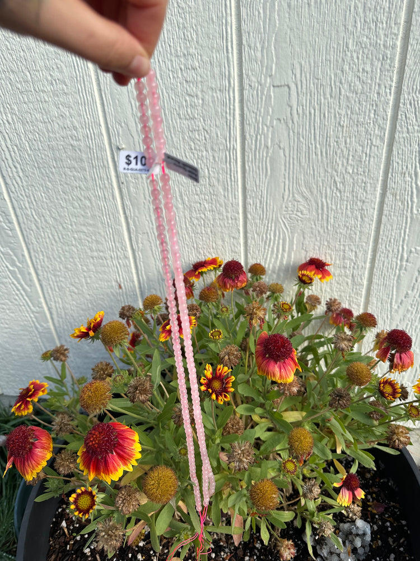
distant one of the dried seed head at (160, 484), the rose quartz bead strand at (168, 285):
the dried seed head
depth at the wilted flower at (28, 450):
42.3 cm
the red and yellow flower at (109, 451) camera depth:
37.8 cm
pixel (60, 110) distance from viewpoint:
54.6 cm
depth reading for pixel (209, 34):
48.3 cm
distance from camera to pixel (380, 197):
54.3 cm
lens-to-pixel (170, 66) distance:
50.3 cm
